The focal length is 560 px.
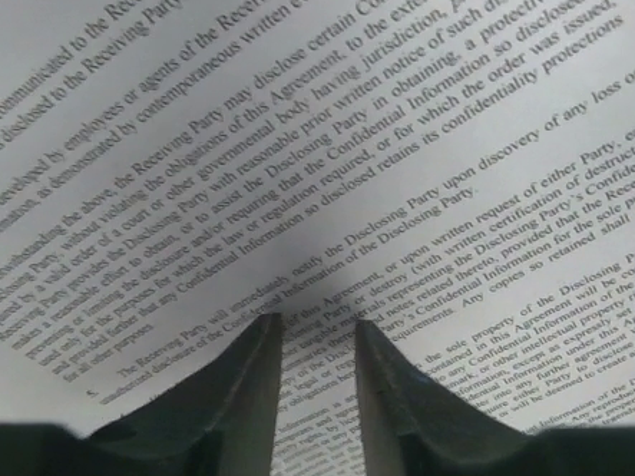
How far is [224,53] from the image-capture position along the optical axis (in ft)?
0.368

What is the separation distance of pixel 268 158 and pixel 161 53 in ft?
0.099

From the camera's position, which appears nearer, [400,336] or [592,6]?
[592,6]

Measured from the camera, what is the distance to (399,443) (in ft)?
0.226

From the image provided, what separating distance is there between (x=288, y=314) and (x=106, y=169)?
5.7 cm

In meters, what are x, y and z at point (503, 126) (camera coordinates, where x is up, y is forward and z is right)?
(0.024, 0.121, 0.040)

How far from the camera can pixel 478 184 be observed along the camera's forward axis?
0.129 meters

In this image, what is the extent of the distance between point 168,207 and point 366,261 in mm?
49

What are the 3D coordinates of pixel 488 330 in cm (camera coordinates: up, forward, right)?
(-2.6, 15.4, 4.7)

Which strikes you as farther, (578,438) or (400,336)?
(400,336)

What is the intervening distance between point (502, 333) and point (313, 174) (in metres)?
0.072

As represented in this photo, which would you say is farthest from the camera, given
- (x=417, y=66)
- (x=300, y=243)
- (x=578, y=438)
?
(x=300, y=243)

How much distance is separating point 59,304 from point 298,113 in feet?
0.264

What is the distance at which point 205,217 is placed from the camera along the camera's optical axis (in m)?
0.132

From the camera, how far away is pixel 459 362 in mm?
159

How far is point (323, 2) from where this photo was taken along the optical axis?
108 millimetres

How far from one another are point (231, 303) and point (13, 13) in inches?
3.11

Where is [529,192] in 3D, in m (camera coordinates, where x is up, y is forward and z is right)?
(0.010, 0.130, 0.049)

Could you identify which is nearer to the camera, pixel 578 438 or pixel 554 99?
pixel 578 438

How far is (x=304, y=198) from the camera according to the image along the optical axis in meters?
0.130

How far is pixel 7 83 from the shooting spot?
114mm

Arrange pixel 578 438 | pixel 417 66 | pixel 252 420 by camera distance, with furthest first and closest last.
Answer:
pixel 417 66
pixel 252 420
pixel 578 438

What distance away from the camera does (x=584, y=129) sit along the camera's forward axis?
12.1 cm
